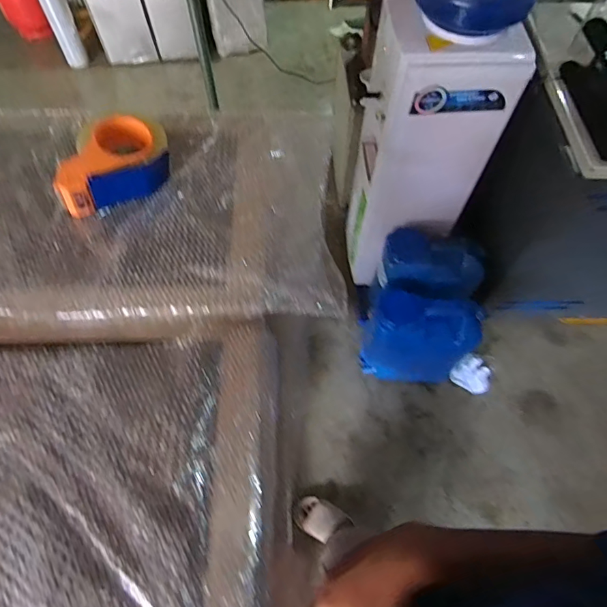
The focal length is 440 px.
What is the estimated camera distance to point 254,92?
252.2cm

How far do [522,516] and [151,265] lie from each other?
1.407 m

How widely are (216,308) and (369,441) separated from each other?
1095mm

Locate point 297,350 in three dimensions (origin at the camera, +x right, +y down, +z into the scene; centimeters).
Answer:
(-2.1, 16.8, 157.3)

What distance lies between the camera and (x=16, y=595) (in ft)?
1.335

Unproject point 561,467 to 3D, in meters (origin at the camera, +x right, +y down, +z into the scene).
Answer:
(0.885, 0.562, 1.498)

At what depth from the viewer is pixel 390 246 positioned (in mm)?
1405

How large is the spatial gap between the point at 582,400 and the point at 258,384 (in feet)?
4.953

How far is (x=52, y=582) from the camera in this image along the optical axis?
40.9cm

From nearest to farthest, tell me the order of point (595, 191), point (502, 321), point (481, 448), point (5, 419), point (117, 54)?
point (5, 419) < point (595, 191) < point (481, 448) < point (502, 321) < point (117, 54)

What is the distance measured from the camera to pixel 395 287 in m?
1.334

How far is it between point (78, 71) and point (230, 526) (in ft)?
8.735

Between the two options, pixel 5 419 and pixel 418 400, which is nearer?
pixel 5 419

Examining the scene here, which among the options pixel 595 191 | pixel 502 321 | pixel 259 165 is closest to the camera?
pixel 259 165

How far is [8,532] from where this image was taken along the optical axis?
1.402 feet

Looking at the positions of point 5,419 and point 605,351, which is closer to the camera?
point 5,419

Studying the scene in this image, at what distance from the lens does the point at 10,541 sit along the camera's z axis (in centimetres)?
42.4

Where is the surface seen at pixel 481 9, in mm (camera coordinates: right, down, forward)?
(367, -608, 903)

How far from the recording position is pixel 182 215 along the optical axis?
0.617 metres

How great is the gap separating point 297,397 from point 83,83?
206.6cm

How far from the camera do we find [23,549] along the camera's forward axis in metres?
0.421

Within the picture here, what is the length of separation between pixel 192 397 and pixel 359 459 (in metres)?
1.098

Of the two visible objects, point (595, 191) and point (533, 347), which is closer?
point (595, 191)
